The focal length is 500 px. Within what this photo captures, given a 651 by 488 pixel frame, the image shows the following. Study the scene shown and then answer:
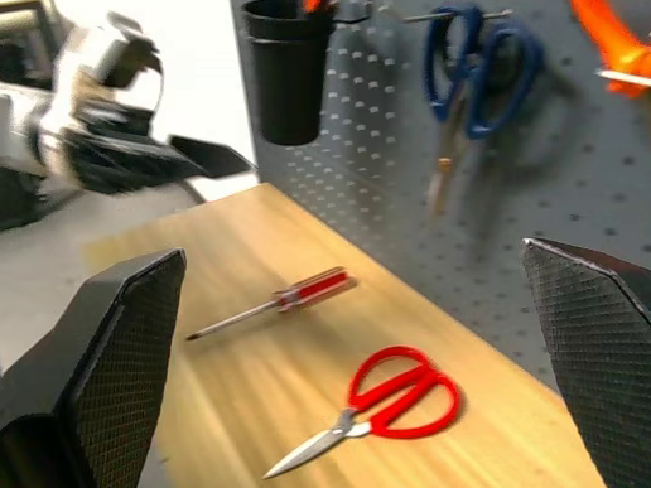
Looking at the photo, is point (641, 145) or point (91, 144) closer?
point (641, 145)

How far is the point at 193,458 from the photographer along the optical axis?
0.382 meters

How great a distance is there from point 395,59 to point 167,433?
1.195ft

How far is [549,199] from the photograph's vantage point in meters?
0.333

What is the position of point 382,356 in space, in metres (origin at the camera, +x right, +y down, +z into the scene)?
(0.051, 0.101, 0.450)

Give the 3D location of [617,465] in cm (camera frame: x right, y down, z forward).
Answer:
(4.4, 3.3, 7.6)

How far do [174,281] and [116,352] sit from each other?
0.029m

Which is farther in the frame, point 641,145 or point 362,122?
point 362,122

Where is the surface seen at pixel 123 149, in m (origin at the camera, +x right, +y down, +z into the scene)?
(-0.136, -0.064, 0.327)

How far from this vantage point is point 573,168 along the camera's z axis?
0.308 meters

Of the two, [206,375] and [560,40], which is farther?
[206,375]

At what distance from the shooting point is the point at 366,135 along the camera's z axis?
0.500m

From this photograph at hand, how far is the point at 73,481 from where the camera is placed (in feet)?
0.200

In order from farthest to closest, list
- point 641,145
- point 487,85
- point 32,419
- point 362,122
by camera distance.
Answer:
point 362,122, point 487,85, point 641,145, point 32,419

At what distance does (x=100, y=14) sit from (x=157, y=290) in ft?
1.121

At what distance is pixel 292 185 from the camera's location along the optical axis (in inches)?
28.10

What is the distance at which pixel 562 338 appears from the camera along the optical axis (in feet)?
0.298

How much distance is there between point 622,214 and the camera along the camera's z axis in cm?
29.3

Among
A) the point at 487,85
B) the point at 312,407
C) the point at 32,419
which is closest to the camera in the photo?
the point at 32,419

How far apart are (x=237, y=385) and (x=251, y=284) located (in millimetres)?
143

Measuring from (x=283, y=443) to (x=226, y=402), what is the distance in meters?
0.066

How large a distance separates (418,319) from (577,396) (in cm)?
41.1

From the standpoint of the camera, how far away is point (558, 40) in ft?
0.939
